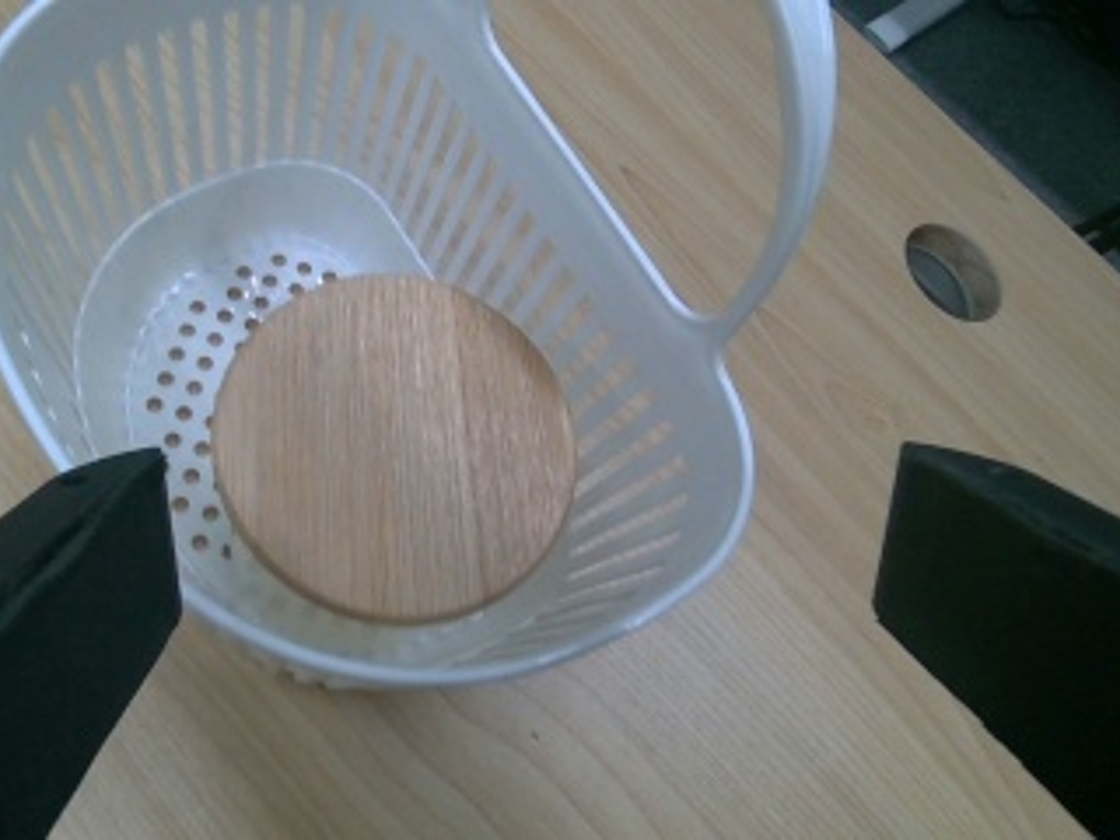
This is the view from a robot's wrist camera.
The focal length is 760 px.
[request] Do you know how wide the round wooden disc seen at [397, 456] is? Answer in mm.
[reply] 65 mm
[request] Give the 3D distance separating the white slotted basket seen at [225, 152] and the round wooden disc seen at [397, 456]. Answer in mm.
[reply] 122 mm
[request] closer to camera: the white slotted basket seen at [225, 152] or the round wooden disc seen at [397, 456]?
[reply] the round wooden disc
